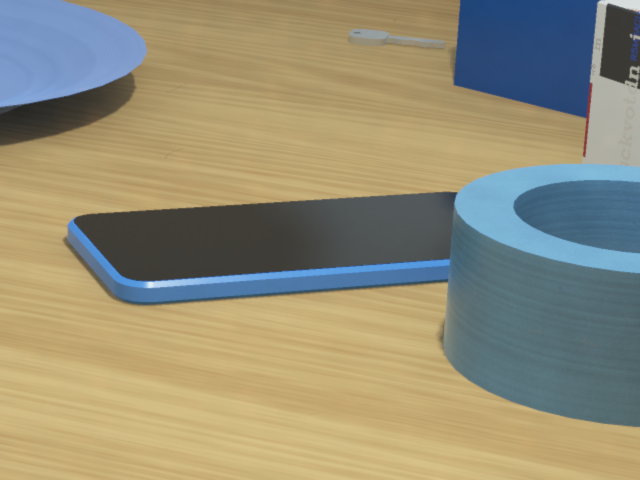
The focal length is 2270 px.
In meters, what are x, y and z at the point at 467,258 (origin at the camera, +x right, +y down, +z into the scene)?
(0.045, 0.006, 0.696)

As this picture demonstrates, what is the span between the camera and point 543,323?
2.211 ft

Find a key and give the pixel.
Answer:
(386, 38)

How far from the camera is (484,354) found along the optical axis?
27.28 inches

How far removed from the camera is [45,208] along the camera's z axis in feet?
2.76

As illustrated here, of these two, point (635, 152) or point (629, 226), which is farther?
point (635, 152)

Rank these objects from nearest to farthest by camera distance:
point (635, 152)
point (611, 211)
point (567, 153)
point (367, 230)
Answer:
point (611, 211) < point (367, 230) < point (635, 152) < point (567, 153)

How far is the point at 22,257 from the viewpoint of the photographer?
78.8 cm

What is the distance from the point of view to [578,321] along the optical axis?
2.192 feet

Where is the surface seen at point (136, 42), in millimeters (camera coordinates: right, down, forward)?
(-82, -88, 1010)

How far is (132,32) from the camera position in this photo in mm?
1027

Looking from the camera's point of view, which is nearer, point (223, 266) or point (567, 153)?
point (223, 266)

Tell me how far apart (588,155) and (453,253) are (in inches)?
7.73

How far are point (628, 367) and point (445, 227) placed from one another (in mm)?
164

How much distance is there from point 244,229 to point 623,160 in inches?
6.43

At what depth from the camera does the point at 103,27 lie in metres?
1.04

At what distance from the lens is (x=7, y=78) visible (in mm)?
1002

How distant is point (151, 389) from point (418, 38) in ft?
1.57
